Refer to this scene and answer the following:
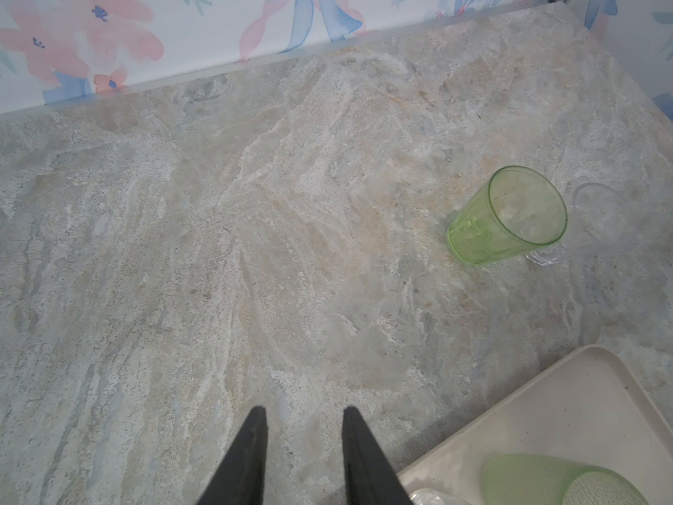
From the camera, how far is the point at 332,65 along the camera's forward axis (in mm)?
392

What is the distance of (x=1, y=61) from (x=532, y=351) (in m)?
0.605

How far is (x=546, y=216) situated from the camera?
0.286m

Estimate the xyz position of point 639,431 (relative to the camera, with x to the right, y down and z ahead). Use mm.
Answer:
(291, 162, 303)

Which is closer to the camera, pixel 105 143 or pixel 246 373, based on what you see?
pixel 246 373

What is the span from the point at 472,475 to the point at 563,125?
1.457ft

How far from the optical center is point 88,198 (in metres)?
0.262

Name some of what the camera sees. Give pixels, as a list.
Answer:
- green glass (509, 216)

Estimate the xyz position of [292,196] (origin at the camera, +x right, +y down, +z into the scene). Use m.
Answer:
(-0.050, -0.058, 0.313)

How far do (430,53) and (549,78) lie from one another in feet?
0.618

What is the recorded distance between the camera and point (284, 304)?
271 millimetres

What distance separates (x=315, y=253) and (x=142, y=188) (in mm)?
191

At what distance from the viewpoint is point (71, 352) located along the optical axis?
217 millimetres

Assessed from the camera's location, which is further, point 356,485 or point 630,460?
point 630,460

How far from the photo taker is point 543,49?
1.626 feet

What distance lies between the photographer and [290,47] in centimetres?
40.6

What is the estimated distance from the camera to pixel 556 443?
0.282m

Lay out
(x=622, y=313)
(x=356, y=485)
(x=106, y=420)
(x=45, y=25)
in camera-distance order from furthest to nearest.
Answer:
1. (x=622, y=313)
2. (x=45, y=25)
3. (x=106, y=420)
4. (x=356, y=485)
